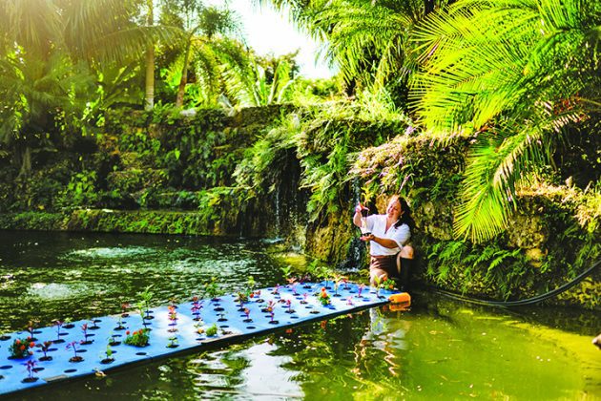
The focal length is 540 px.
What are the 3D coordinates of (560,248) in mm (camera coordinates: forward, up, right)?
(6891, -613, 3310)

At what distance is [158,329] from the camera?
18.8 feet

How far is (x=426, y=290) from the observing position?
7930mm

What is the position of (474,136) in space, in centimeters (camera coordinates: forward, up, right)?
(763, 91, 245)

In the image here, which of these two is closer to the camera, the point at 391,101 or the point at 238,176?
the point at 391,101

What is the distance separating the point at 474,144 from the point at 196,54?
19976 mm

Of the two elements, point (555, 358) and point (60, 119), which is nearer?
point (555, 358)

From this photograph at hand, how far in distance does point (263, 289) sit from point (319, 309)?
1.34 m

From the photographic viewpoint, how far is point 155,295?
25.4ft

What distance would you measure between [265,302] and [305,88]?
15965mm

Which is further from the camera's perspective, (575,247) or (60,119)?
(60,119)

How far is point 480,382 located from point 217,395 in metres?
2.11

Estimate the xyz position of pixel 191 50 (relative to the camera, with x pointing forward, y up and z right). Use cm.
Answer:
(2488, 691, -502)

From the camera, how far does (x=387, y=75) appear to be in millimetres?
12414

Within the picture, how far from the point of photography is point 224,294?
7.45 m

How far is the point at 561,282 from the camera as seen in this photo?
22.5 feet

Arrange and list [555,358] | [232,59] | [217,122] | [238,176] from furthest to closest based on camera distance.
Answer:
[232,59] > [217,122] > [238,176] > [555,358]

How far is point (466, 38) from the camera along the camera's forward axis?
18.5 feet

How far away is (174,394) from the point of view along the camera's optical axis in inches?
162

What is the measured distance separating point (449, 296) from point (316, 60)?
7716mm

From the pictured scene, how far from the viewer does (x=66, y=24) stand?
18078 mm

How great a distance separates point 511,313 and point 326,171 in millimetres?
4523

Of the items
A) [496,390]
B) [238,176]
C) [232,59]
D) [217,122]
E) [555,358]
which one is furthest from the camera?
[232,59]
